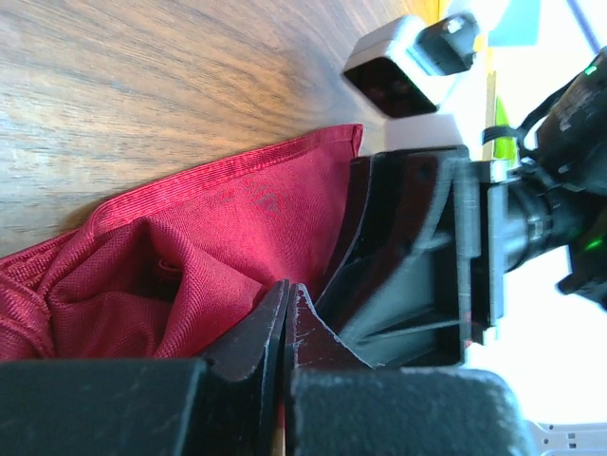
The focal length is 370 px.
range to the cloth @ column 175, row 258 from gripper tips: 5.5 centimetres
